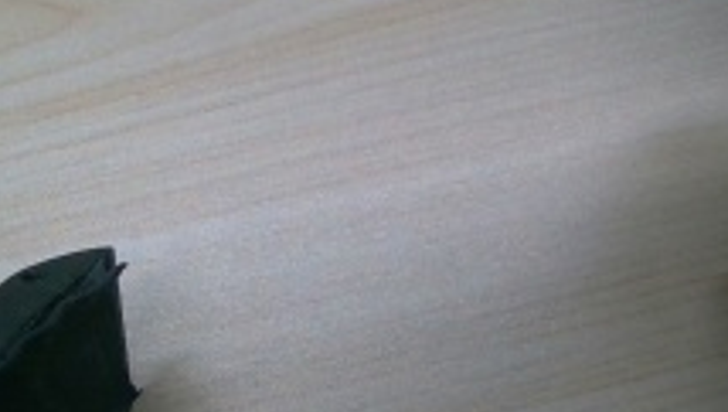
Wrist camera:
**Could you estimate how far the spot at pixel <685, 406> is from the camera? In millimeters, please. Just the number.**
106

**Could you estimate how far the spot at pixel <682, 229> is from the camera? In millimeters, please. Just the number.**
120

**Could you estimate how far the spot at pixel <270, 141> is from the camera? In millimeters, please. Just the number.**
128

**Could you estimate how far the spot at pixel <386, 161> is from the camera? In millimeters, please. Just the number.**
126

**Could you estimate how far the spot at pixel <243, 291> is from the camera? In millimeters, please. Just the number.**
117

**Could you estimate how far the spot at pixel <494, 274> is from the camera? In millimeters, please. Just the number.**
117

